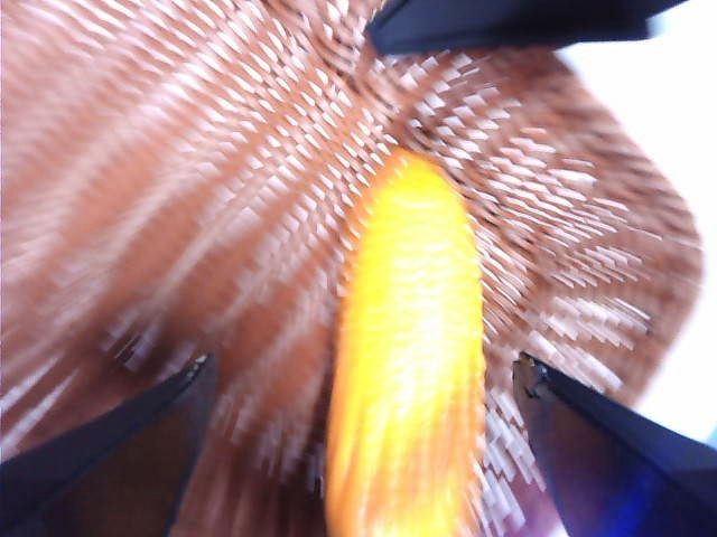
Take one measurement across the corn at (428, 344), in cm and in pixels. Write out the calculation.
Physical span ≈ 3.9 cm
Edges: (338, 341), (482, 347)
Apparent span = sqrt((482 - 338)^2 + (347 - 341)^2) = 144 px
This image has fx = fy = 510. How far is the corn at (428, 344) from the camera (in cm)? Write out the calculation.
Distance from the camera = focal length * physical span / apparent span = 510 * 3.9 / 144 = 13.8 cm
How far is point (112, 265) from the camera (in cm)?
14.7
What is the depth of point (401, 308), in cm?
13.5
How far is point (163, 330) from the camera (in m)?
0.148
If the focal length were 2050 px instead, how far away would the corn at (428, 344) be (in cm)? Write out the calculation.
Distance from the camera = focal length * physical span / apparent span = 2050 * 3.9 / 144 = 55.5 cm
